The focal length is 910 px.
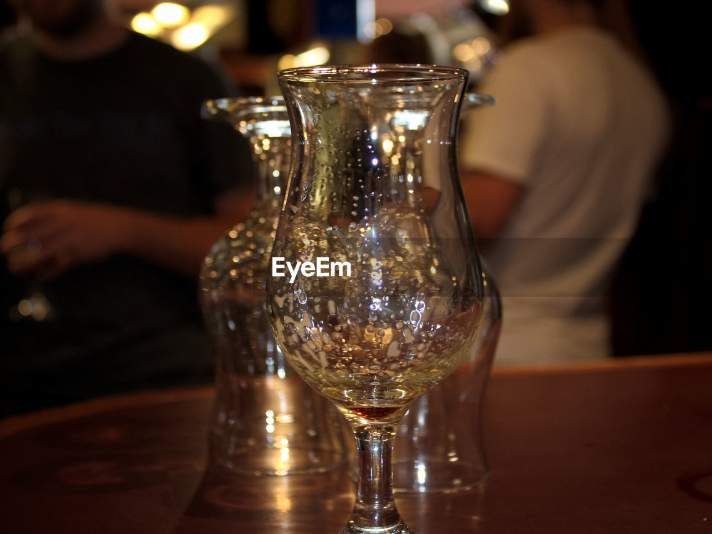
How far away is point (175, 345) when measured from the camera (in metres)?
1.58

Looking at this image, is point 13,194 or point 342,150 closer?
point 342,150

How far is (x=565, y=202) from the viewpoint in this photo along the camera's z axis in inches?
62.3

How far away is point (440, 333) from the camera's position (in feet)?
1.60

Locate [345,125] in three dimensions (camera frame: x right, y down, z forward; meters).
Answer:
(-0.01, -0.08, 0.50)

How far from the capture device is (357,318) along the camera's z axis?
48cm

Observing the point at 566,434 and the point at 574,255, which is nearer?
the point at 566,434

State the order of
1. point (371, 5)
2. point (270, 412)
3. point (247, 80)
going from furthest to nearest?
point (371, 5), point (247, 80), point (270, 412)

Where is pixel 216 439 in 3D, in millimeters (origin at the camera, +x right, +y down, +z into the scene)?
(-106, 131, 696)

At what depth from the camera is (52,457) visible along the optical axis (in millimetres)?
699

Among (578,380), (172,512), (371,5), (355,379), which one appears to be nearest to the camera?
(355,379)

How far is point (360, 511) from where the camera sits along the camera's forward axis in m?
0.50

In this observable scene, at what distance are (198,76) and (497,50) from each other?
3.01 ft

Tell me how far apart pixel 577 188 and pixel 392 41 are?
36.9 inches

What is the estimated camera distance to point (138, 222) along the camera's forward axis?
1.50 meters

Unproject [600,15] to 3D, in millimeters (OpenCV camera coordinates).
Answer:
(460, -473, 1709)

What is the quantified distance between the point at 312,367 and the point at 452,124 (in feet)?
0.53

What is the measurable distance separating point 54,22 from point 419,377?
1.31 meters

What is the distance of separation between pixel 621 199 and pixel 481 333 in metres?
1.03

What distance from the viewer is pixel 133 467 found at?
67cm

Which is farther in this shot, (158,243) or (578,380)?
(158,243)

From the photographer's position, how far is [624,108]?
1562mm

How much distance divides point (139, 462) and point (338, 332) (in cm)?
27
